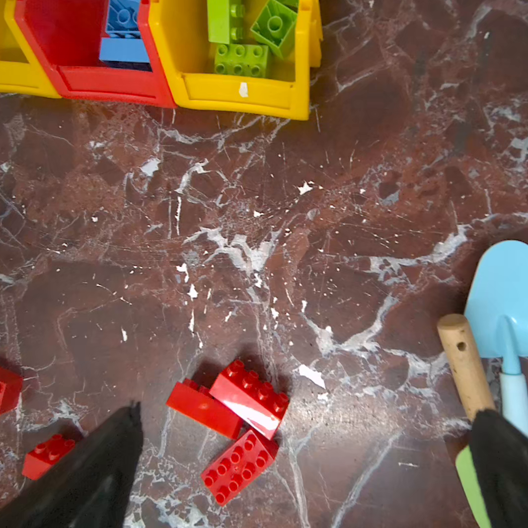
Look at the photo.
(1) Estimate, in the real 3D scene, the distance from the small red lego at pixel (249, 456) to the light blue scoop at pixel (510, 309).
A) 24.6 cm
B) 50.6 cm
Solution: A
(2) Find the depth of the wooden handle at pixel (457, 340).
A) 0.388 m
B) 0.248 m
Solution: B
